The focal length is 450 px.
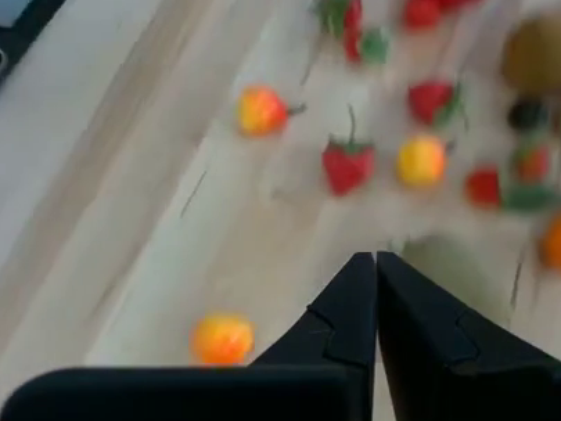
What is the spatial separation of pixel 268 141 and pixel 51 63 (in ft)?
0.525

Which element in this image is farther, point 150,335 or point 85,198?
point 85,198

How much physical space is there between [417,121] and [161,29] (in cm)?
19.5

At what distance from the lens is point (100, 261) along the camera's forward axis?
11.17 inches

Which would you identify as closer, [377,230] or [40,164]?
[377,230]

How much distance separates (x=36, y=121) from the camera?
0.315 metres

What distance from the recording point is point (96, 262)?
0.283m

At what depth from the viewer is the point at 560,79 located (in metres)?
0.278

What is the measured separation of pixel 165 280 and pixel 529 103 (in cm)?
26.3

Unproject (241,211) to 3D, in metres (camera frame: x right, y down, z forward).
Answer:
(-0.023, 0.000, 0.290)

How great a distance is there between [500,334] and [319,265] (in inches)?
8.48

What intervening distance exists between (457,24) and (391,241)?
184 mm

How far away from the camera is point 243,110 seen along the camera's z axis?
290 millimetres

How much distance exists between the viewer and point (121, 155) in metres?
0.305

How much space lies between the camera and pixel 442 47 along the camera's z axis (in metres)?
0.323

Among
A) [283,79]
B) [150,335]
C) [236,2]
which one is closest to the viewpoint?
[150,335]

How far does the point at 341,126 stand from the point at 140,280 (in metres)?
0.160

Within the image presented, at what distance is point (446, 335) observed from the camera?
0.206ft

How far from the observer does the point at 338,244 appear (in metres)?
0.280

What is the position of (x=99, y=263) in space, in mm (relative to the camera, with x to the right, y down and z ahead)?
(-106, 31, 283)

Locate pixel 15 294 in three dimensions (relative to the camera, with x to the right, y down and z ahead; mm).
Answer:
(-150, 48, 280)

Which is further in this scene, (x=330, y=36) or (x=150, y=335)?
(x=330, y=36)

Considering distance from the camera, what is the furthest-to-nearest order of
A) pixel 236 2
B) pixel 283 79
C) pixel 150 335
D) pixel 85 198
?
pixel 236 2 → pixel 283 79 → pixel 85 198 → pixel 150 335
